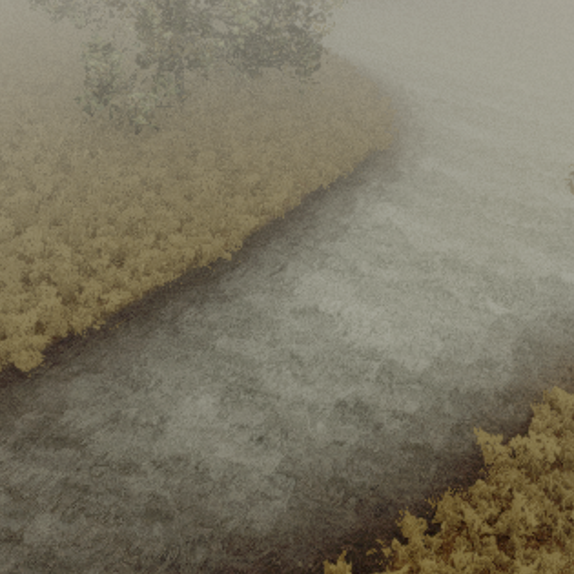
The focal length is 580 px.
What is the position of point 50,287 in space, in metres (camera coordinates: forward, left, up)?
(14.22, 5.57, 0.12)

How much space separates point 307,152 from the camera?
21853mm

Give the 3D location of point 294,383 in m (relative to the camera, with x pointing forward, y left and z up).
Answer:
(13.07, -0.17, -1.94)

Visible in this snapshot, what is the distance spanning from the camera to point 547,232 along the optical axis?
62.6ft

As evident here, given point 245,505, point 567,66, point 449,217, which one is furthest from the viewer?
point 567,66

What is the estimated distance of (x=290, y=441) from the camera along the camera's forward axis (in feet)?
38.9

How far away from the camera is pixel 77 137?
21.5 metres

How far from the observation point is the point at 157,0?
1745 centimetres

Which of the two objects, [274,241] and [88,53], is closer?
[274,241]

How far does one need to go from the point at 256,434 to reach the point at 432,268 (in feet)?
25.2

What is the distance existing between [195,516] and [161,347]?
4.14 m

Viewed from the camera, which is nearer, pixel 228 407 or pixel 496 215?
pixel 228 407

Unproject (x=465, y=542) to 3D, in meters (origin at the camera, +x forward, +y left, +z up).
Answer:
(10.16, -2.87, -3.94)

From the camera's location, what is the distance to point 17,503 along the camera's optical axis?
10596 millimetres

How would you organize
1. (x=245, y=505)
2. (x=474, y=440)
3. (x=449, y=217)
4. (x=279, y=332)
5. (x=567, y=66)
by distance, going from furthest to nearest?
(x=567, y=66) > (x=449, y=217) > (x=279, y=332) > (x=474, y=440) > (x=245, y=505)

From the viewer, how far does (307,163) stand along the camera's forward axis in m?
21.8

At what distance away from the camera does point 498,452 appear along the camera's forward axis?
11201mm

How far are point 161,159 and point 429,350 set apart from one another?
11584 mm

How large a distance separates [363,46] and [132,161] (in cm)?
2524

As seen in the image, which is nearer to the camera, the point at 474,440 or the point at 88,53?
the point at 474,440

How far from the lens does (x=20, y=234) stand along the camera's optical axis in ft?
55.1

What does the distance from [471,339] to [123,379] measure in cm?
807
